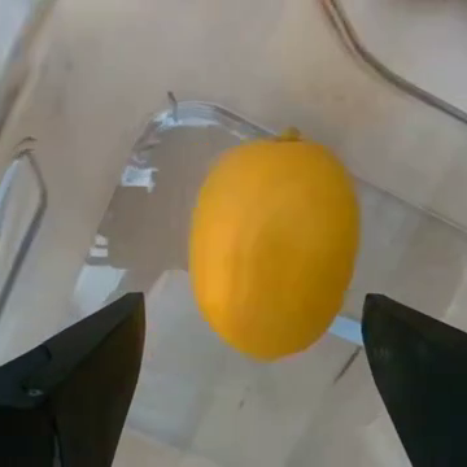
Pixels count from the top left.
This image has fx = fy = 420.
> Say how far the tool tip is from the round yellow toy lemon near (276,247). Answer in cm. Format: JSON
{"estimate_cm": 3}
